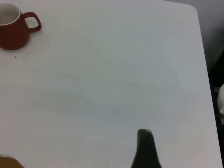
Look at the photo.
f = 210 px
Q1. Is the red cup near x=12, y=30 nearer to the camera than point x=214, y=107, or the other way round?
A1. red cup near x=12, y=30

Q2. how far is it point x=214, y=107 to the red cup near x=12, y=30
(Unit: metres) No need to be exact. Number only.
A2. 0.59

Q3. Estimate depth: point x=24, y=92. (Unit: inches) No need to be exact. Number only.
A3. 19

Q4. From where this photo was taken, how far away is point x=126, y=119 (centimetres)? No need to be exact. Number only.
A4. 48

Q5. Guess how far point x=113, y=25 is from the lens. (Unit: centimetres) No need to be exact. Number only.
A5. 62

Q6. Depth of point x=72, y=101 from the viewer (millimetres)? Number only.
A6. 494

